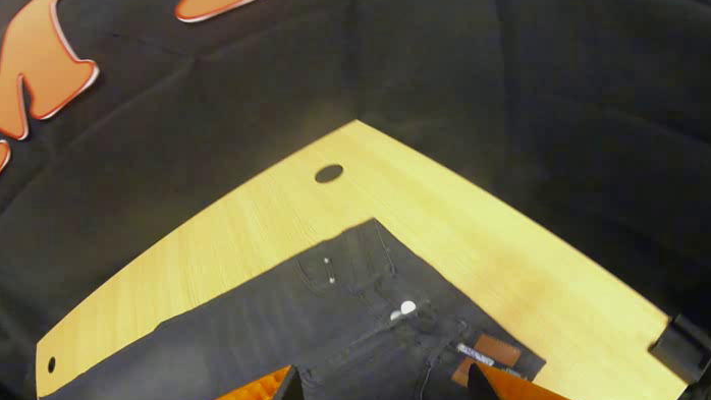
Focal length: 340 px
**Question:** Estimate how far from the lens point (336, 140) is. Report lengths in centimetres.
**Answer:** 69.7 centimeters

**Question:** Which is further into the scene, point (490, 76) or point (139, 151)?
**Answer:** Point (490, 76)

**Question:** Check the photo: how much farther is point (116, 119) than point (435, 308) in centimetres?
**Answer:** 12.5 centimeters

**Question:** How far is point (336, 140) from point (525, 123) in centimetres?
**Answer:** 42.0 centimeters

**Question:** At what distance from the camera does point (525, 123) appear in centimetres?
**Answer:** 64.2 centimeters

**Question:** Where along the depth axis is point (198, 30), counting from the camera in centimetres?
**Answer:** 43.1 centimeters

